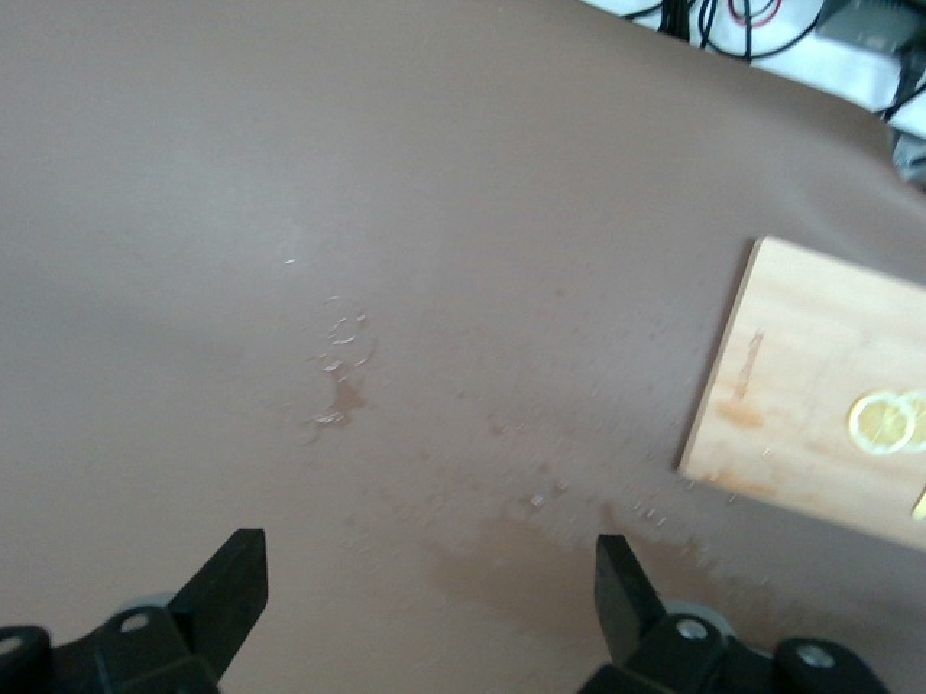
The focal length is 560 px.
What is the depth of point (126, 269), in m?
0.53
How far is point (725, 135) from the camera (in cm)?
53.5
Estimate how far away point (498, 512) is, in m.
0.55
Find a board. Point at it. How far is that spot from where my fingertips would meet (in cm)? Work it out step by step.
Where the fingertips would meet: at (432, 565), depth ≈ 16.4 cm
Board: at (825, 333), depth ≈ 53.3 cm
Ahead = object depth − fingertip depth = 53.3 − 16.4 = 36.9 cm
Right of the fingertips ≈ 35.3 cm
Down from the fingertips ≈ -8.1 cm
Distance = √(ahead² + right² + down²) = √(36.9² + 35.3² + (-8.1)²) = 51.7 cm
